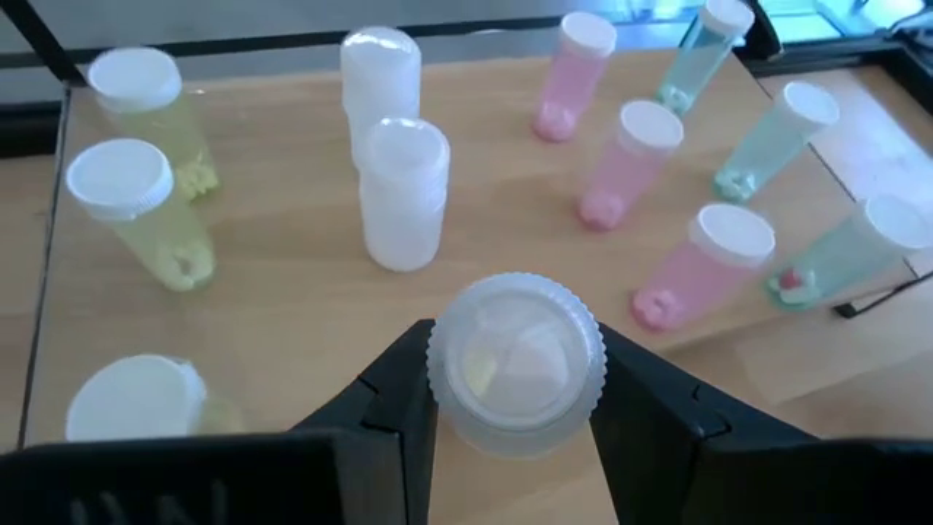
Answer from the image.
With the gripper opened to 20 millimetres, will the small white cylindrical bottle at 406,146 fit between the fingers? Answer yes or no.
no

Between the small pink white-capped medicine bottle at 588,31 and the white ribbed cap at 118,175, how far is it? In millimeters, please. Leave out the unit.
193

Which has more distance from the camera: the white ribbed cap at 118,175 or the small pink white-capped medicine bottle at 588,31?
small pink white-capped medicine bottle

